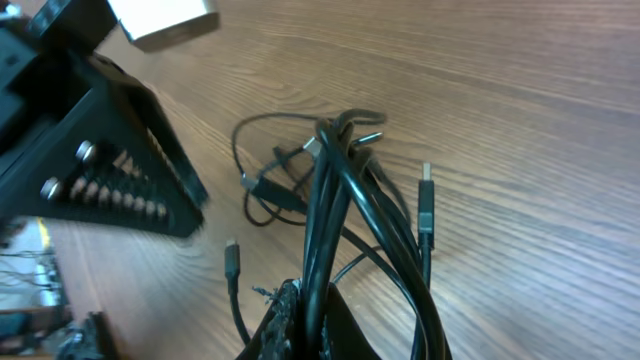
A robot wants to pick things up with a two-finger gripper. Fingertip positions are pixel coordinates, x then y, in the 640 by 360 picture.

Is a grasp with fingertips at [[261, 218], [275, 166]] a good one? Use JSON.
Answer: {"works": true}

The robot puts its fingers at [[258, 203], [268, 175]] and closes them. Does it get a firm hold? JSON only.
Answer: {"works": true}

